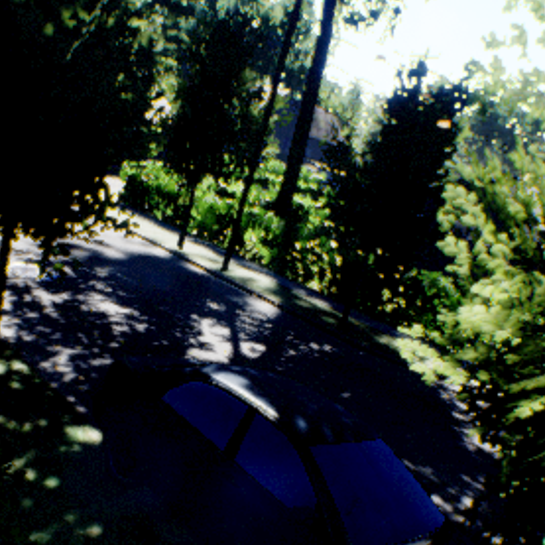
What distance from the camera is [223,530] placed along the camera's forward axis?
5.35 m

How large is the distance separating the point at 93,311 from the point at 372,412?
5.73 m

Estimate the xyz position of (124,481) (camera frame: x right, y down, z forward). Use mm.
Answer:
(-1569, 2226, 6304)

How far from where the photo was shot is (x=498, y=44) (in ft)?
11.8

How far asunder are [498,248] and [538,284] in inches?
33.3

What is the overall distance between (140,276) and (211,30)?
23.8 feet

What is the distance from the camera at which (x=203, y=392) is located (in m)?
6.07

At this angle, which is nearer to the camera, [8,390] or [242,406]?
[242,406]

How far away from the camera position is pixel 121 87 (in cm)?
720

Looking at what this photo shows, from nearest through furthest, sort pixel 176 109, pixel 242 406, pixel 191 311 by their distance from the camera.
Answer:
pixel 242 406
pixel 191 311
pixel 176 109

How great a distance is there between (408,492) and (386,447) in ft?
1.82

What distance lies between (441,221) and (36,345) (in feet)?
25.6

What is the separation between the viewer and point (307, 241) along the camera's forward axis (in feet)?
69.2

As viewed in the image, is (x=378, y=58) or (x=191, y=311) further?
(x=191, y=311)

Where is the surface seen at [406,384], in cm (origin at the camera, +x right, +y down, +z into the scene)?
(282, 249, 1376)

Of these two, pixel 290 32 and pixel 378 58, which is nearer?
pixel 378 58

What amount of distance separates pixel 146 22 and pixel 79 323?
5685mm

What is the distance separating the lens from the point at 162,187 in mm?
25652

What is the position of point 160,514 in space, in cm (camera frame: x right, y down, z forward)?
(-116, 253, 616)

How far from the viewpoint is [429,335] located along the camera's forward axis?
744 inches

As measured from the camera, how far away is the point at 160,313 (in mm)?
13533

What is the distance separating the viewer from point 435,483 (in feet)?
30.4

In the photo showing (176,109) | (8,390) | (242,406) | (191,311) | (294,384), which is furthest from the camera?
(176,109)
